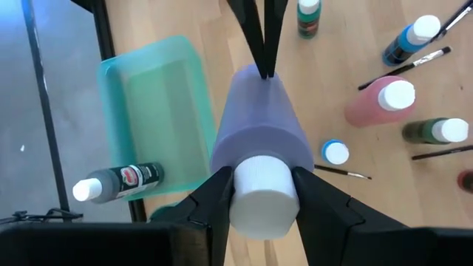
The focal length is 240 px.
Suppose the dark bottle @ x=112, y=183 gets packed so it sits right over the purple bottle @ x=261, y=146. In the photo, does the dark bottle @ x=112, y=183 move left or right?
right

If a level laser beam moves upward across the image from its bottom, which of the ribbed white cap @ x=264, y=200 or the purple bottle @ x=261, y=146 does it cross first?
the ribbed white cap

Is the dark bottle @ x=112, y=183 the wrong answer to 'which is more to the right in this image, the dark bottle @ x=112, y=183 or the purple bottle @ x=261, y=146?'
yes

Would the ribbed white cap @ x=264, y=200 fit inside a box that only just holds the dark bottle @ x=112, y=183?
yes

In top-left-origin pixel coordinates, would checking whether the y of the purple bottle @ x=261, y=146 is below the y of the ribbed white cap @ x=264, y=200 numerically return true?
yes

